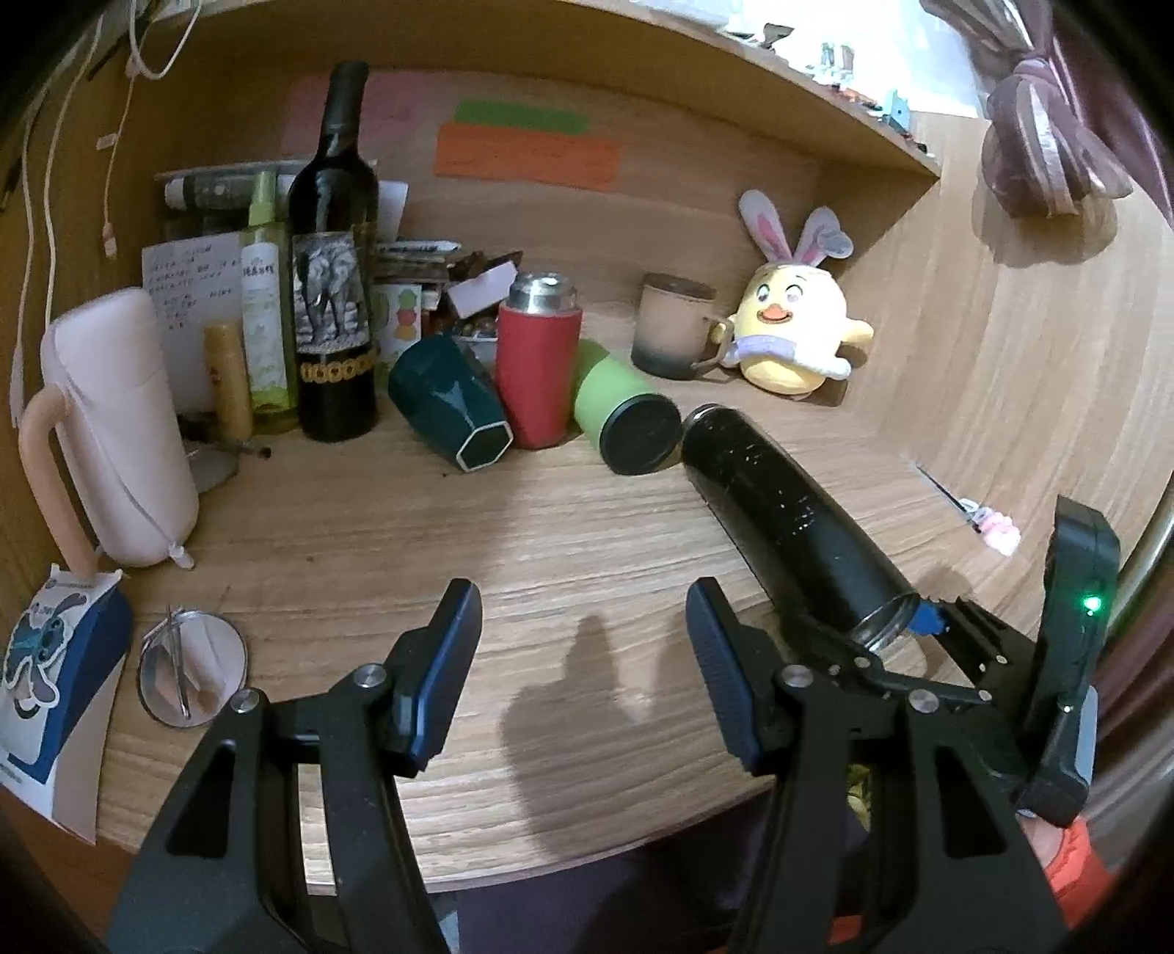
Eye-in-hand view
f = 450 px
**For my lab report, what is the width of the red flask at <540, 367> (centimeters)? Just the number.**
5.8

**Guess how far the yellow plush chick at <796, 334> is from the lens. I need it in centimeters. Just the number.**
47.6

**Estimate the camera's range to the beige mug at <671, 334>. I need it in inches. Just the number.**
19.4

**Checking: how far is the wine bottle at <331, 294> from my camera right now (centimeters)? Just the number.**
25.4

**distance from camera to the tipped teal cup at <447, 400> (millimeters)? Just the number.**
289

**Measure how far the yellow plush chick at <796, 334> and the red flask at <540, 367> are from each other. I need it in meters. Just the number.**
0.339

